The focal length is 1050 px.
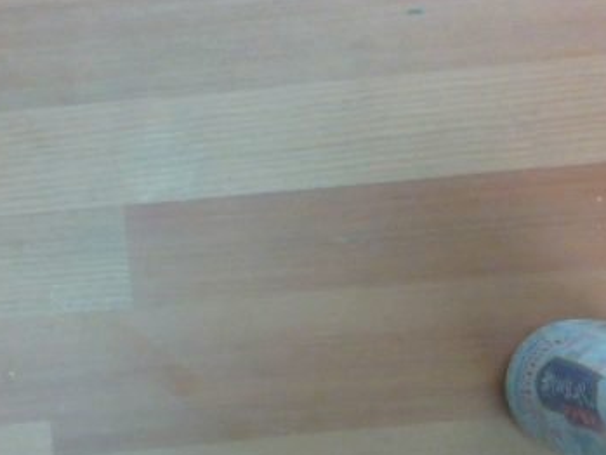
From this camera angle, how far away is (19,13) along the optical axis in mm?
437

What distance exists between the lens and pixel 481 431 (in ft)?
1.442

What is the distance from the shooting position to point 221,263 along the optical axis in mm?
436

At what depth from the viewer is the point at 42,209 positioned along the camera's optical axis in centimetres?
43.2

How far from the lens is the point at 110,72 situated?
438mm

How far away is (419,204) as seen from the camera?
0.443m

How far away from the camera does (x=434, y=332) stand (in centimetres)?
44.1

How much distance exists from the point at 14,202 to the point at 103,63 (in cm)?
6.9

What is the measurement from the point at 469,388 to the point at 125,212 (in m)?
0.159

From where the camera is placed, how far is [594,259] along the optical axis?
1.466 feet

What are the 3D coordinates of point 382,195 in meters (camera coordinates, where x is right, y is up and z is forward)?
(0.033, 0.013, 0.443)

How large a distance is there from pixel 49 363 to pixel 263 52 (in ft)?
0.516

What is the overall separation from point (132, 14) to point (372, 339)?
0.552 ft

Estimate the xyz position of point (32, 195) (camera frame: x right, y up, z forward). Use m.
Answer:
(-0.113, 0.014, 0.432)

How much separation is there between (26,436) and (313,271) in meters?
0.137

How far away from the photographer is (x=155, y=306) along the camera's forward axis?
0.433 metres

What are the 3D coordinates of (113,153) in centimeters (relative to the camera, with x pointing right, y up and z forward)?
(-7.9, 3.1, 43.6)
